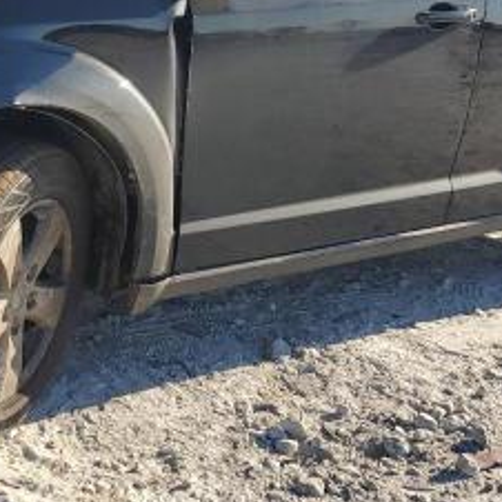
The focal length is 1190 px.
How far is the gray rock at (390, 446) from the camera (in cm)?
349.8
